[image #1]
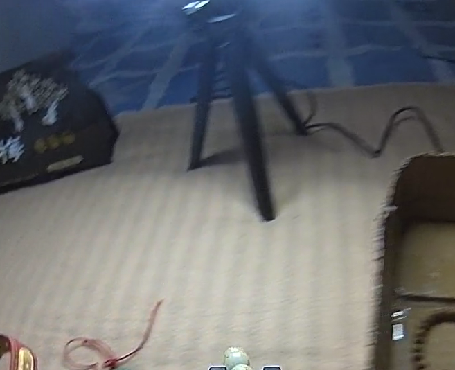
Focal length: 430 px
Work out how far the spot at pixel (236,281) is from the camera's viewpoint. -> about 32.7 centimeters
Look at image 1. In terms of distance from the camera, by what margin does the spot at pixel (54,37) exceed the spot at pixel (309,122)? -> about 62.9 centimeters
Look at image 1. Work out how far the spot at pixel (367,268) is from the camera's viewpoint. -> about 30.8 centimeters
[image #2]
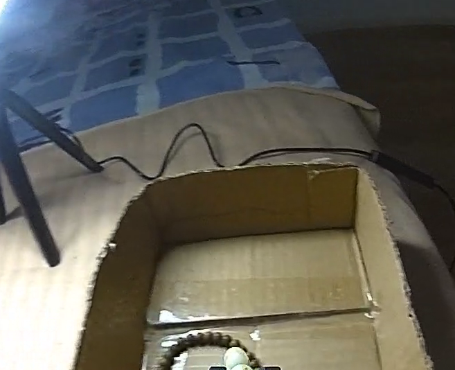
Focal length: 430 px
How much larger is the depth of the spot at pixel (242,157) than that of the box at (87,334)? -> about 20.7 centimeters
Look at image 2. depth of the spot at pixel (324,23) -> about 153.7 centimeters
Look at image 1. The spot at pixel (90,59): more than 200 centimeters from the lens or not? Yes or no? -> no
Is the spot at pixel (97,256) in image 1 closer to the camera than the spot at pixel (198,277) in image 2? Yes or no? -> no
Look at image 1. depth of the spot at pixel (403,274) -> about 28.3 centimeters
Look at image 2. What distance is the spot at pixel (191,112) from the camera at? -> about 51.8 centimeters
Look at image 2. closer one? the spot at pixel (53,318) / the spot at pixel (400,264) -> the spot at pixel (400,264)
